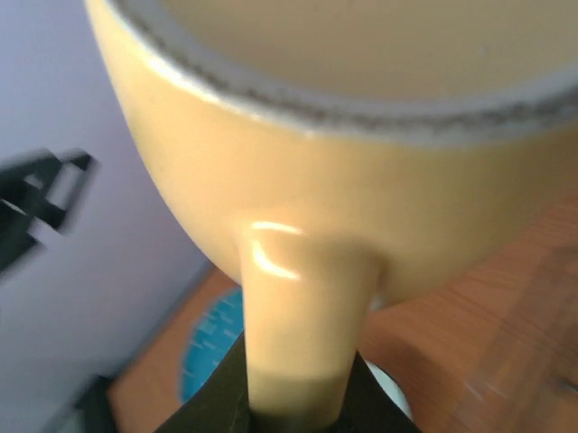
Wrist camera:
Query: Please tell me the depth of the spot at (577, 200) as seen from the camera. (Unit: centimeters) No need to be exact.
Result: 42
Query: Please tell me the depth of the spot at (287, 320) as seen from the camera. (Unit: centimeters) No need to be exact.
Result: 6
Query: Please tell me the depth of the spot at (134, 354) as seen from the camera. (Unit: centimeters) No need to be exact.
Result: 78
Query: Please tell me the depth of the spot at (59, 126) as seen from the camera. (Unit: centimeters) No need to be exact.
Result: 58
Query: Please tell me the depth of the spot at (23, 150) as seen from the camera. (Unit: centimeters) No need to be exact.
Result: 56
Query: Please tell me the depth of the spot at (79, 63) as seen from the camera. (Unit: centimeters) No need to be exact.
Result: 57
